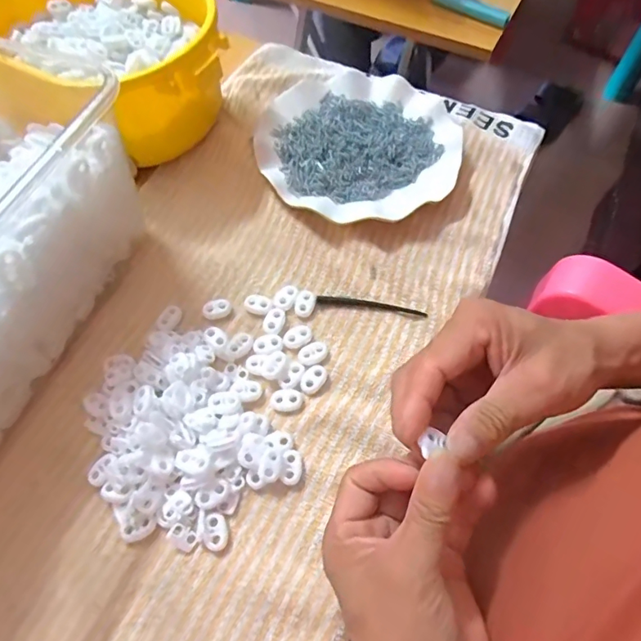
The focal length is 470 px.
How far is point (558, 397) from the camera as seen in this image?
24.2 centimetres

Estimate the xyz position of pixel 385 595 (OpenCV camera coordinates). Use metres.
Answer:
(0.030, 0.126, 0.216)

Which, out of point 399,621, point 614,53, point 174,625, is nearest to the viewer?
point 399,621

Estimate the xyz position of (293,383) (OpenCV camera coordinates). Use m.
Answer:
(-0.020, 0.046, 0.341)

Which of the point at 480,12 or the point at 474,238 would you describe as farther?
the point at 480,12

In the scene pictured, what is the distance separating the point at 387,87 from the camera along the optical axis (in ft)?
1.53

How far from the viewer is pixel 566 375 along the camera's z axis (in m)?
0.24

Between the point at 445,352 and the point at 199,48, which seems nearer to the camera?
the point at 445,352

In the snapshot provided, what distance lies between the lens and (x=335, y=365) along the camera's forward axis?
0.35 meters

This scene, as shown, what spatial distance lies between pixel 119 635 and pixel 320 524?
131mm

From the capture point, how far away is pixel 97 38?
425 millimetres

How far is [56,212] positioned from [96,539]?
8.13 inches

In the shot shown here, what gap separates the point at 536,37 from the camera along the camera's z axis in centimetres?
122.0

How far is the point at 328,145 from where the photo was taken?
43.7cm

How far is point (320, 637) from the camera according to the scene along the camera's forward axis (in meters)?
0.27

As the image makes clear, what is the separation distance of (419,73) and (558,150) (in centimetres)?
46.6

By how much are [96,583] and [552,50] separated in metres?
1.50

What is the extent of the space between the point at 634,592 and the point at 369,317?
227 millimetres

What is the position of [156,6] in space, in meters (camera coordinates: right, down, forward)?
(-0.152, -0.292, 0.440)

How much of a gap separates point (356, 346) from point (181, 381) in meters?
0.13

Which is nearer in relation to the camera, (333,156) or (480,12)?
(333,156)

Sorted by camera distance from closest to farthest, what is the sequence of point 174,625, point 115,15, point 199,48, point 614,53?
point 174,625 < point 199,48 < point 115,15 < point 614,53

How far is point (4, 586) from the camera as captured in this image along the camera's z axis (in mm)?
283
